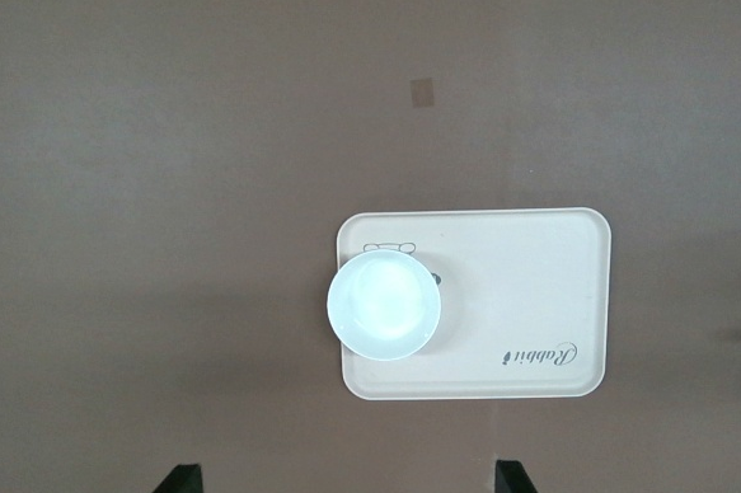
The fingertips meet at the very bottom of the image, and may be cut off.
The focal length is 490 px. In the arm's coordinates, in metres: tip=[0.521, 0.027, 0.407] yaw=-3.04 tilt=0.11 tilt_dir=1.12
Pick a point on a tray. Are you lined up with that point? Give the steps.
Tray: pixel (530, 280)
Going straight down, the gripper lands at: (393, 278)
Gap right in the image ≈ 0.155 m
Gap up in the image ≈ -0.007 m
Image right, in the arm's axes = (cos(yaw), sin(yaw)) = (cos(-3.04), sin(-3.04)) = (-0.995, -0.101)
Image up, in the arm's axes = (-sin(yaw), cos(yaw)) = (0.101, -0.995)
Move = gap right × image right + gap up × image up = 0.155 × (-0.995, -0.101) + (-0.007) × (0.101, -0.995) = (-0.155, -0.009) m
New position = tip + move = (0.521, 0.027) + (-0.155, -0.009) = (0.366, 0.018) m
Length of the move = √((-0.155)² + (-0.009)²) = 0.155 m
Lined up (within 0.02 m)? 0.155 ≥ 0.02, so no
